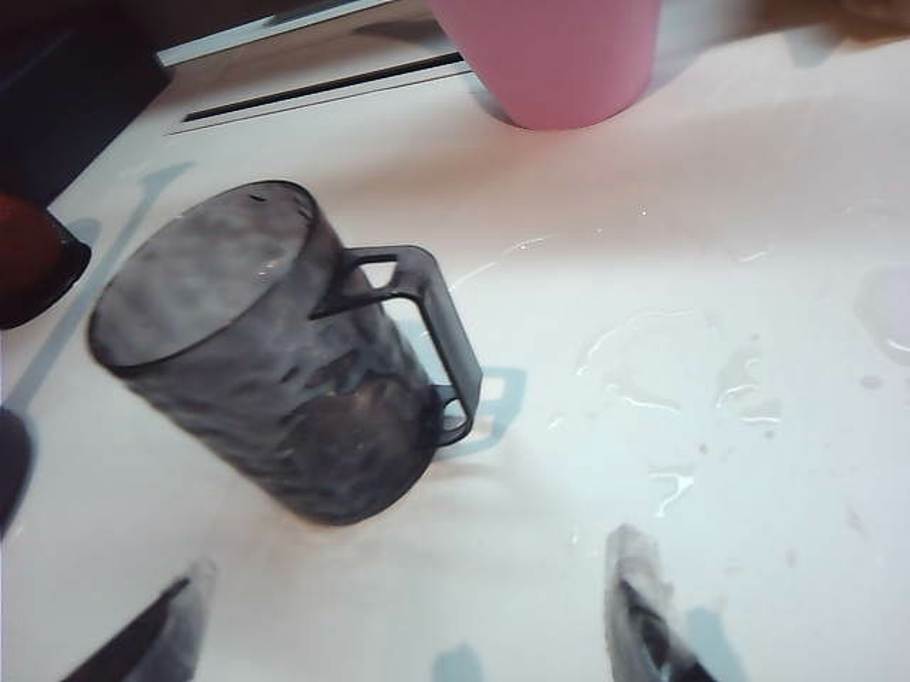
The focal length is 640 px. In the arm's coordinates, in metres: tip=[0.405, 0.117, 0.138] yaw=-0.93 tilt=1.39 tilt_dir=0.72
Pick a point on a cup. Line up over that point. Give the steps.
Cup: pixel (277, 370)
Going straight down, the gripper lands: below the picture
Gap right in the picture ~ -0.052 m
Gap up in the picture ~ 0.076 m
Picture right, in the arm's axes = (cos(yaw), sin(yaw)) = (cos(-0.93), sin(-0.93)) = (0.598, -0.802)
Picture up, in the arm's axes = (-sin(yaw), cos(yaw)) = (0.802, 0.598)
Move = gap right * picture right + gap up * picture up = -0.052 * (0.598, -0.802) + 0.076 * (0.802, 0.598) = (0.030, 0.087) m
Target = tip + move = (0.405, 0.117) + (0.030, 0.087) = (0.435, 0.204) m
Distance to move = sqrt(0.030**2 + 0.087**2) = 0.092 m
Already lined up (within 0.02 m)? 0.092 >= 0.02, so no
